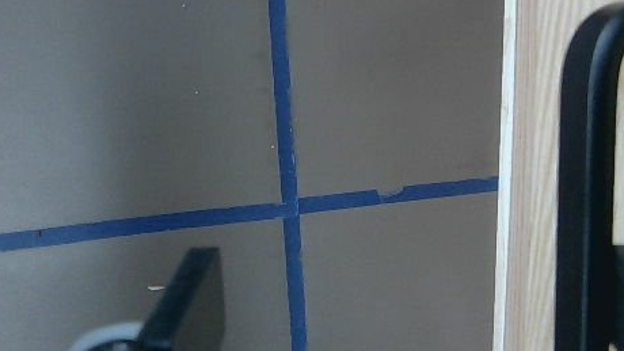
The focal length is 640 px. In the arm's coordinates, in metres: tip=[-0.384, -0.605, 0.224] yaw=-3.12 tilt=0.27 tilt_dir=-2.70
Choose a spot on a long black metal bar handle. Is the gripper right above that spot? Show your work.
Long black metal bar handle: at (585, 239)
Where the gripper would land: (301, 145)
Gap right in the image ≈ 0.029 m
Gap up in the image ≈ 0.013 m (as if seen from straight overhead; perspective puts the point's pixel below the landing spot)
Image right, in the arm's axes = (cos(yaw), sin(yaw)) = (cos(-3.12), sin(-3.12)) = (-1.000, -0.022)
Image up, in the arm's axes = (-sin(yaw), cos(yaw)) = (0.022, -1.000)
Move = gap right × image right + gap up × image up = 0.029 × (-1.000, -0.022) + 0.013 × (0.022, -1.000) = (-0.029, -0.014) m
Goal = tip + move = (-0.384, -0.605) + (-0.029, -0.014) = (-0.413, -0.619) m
Distance to move = √((-0.029)² + (-0.014)²) = 0.032 m
Lined up (within 0.02 m)? 0.032 ≥ 0.02, so no
